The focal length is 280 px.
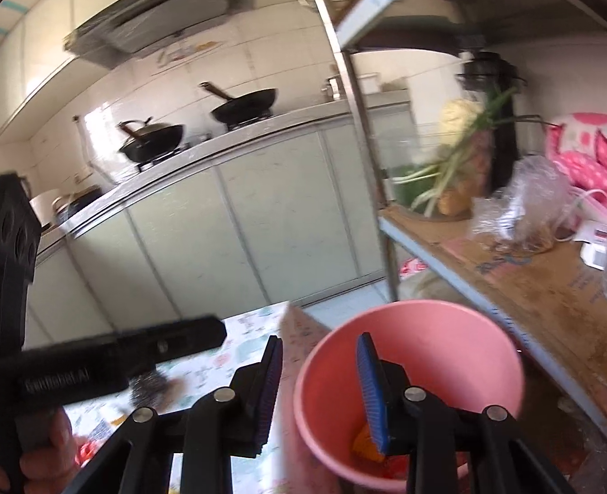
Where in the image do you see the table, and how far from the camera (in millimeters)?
(245, 333), 371 millimeters

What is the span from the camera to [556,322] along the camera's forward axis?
0.557ft

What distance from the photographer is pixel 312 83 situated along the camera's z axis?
4.443ft

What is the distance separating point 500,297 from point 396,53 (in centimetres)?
103.1

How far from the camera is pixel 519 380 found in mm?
167

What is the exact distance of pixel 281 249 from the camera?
1.077 m

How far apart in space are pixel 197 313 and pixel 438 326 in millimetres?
1041

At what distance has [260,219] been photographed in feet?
3.347

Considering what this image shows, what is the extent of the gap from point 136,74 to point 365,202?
4.807 feet

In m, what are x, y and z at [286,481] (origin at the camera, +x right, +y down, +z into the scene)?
(-0.017, 0.187, 0.166)

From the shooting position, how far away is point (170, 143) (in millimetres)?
1088

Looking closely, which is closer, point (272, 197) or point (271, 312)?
point (271, 312)

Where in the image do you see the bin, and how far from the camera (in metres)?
[431,333], 0.310 metres

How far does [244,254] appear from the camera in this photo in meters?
1.060

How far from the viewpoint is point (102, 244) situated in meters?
0.938

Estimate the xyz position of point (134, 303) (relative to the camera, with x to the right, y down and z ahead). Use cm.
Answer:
(-74.6, 23.0, 104.8)

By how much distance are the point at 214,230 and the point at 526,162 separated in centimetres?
97.3

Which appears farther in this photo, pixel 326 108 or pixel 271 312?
pixel 326 108

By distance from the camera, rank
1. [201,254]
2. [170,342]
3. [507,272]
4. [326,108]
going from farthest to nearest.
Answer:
1. [201,254]
2. [326,108]
3. [507,272]
4. [170,342]
